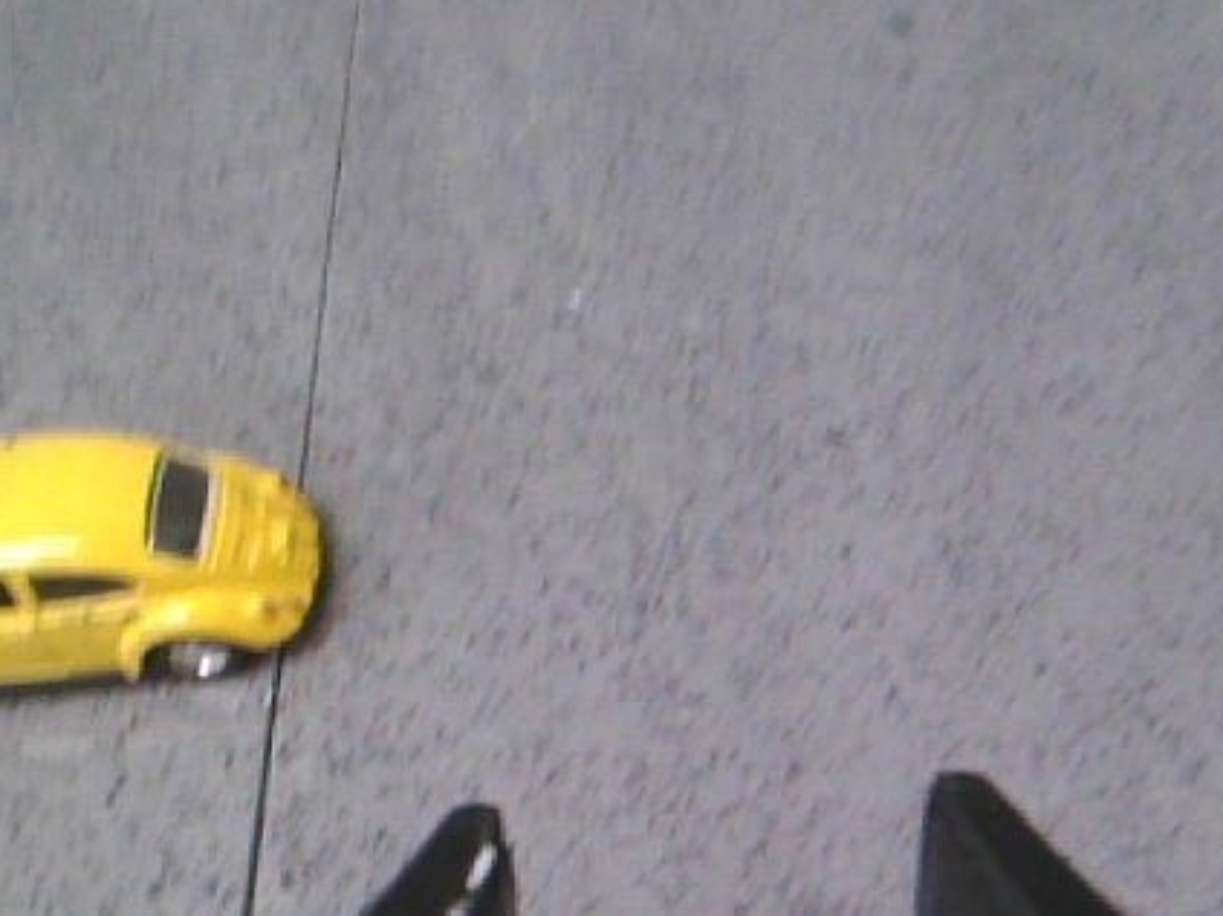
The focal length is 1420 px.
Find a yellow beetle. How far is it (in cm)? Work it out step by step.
Pixel: (53, 556)
Opposite edges: (33, 436), (61, 677)
Span in pixels = √((61 − 33)² + (677 − 436)²) = 243 px
Actual span ≈ 4.8 cm
Depth = focal length × actual span / span in pixels = 1420 × 4.8 / 243 = 28.0 cm
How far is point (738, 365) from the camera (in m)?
0.345
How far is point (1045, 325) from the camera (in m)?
0.352
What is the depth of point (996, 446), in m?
0.327
